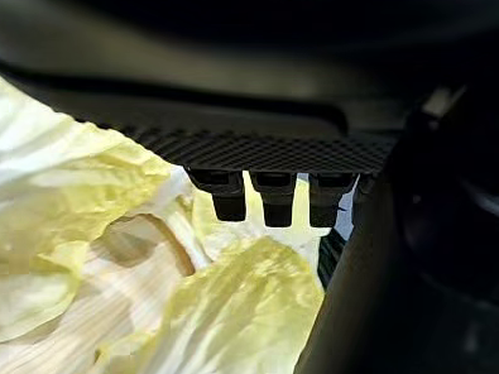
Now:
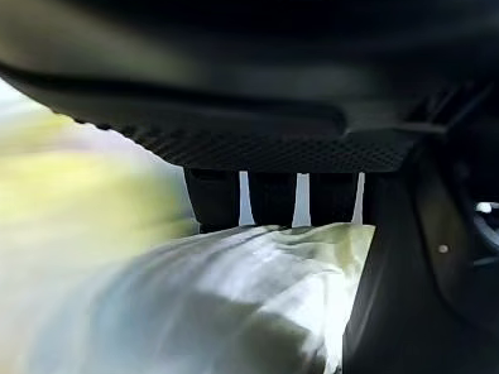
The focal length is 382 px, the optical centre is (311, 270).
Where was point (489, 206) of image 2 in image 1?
moved
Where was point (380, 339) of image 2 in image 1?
on the gripper
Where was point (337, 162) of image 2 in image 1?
on the gripper
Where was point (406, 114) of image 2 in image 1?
on the gripper
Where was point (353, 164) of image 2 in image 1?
on the gripper
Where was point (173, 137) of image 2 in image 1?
on the gripper
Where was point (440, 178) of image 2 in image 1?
on the gripper
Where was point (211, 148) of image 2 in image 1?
on the gripper
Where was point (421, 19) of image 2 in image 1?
on the gripper
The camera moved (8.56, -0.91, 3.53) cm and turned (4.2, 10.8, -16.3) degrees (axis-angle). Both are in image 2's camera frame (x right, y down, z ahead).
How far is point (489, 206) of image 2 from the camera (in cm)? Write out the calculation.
Same point in image 1: it moved, so can't triangulate
Depth by eye ≈ 5.1 cm
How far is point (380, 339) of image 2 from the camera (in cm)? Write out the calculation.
Same point in image 1: it moves with the camera, so can't triangulate
Depth by eye ≈ 6.5 cm
